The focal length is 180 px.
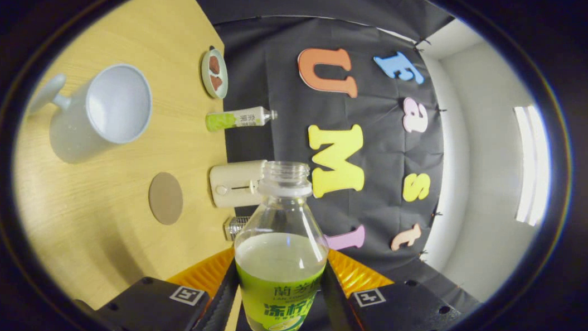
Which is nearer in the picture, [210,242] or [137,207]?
[137,207]

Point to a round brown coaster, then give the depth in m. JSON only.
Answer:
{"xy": [165, 198], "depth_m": 0.288}

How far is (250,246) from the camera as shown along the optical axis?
0.311 ft

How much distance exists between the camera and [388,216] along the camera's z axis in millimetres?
931

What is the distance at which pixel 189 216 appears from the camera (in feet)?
1.22

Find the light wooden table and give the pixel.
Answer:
(88, 224)

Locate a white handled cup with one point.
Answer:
[105, 109]

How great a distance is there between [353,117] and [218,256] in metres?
0.86

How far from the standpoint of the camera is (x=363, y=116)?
82.4 centimetres

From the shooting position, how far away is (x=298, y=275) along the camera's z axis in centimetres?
8.4

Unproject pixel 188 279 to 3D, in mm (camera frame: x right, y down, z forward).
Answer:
(-62, 77, 71)

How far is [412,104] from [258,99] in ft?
2.99

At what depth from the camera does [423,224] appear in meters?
1.01

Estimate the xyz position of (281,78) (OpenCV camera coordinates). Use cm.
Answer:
(-4.7, -44.4, 70.7)

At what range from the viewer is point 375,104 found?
32.53 inches

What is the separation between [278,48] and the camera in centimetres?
66.8

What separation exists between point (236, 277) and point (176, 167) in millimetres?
353

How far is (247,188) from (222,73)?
0.53 meters

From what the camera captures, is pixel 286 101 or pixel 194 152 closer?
pixel 194 152

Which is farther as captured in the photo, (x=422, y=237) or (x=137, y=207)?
(x=422, y=237)
